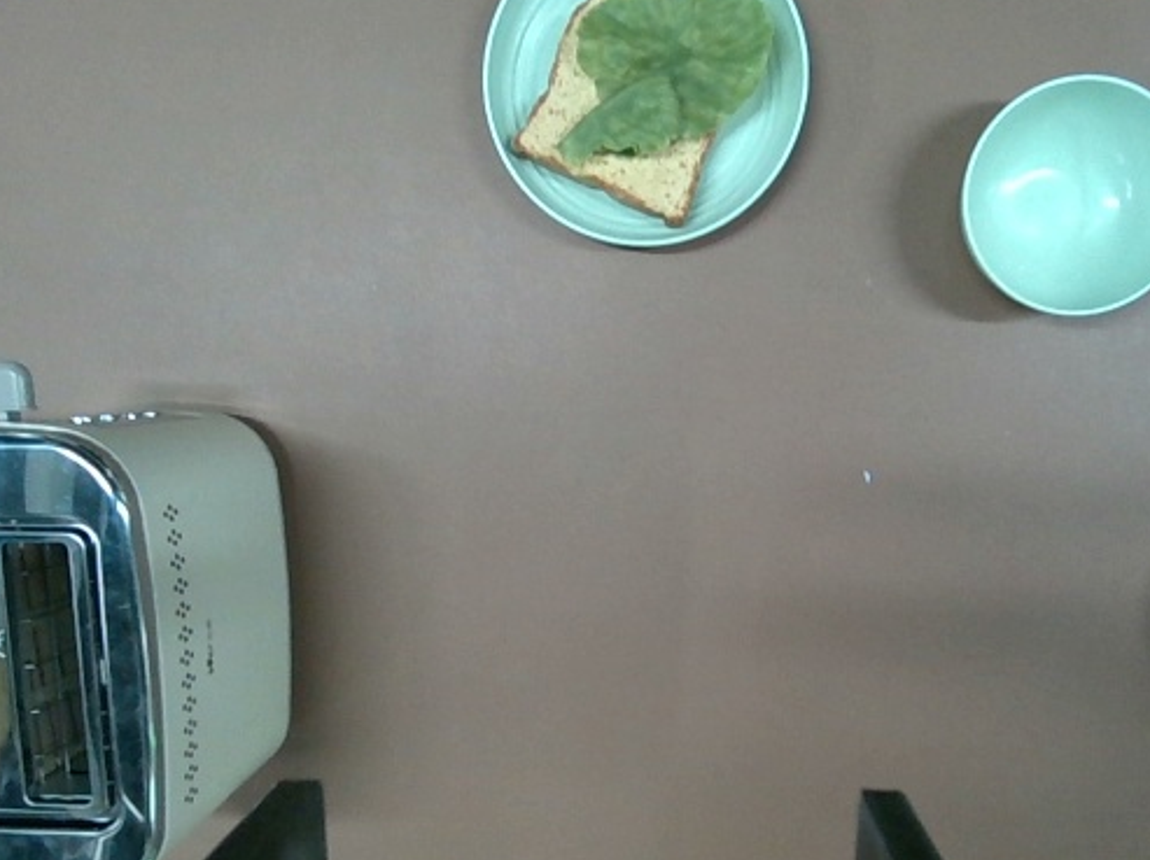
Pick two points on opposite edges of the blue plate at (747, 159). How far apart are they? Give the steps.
Actual span: about 19.8 cm
Edges: (484, 87), (808, 87)
Apparent span = 808 - 484 = 324 px
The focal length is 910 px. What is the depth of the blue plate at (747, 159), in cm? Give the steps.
Depth = focal length * actual span / apparent span = 910 * 19.8 / 324 = 55.6 cm
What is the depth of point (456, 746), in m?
0.636
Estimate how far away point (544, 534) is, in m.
0.611
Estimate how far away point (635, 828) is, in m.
0.637
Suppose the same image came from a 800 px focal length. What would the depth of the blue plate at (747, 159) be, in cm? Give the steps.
Depth = focal length * actual span / apparent span = 800 * 19.8 / 324 = 48.9 cm
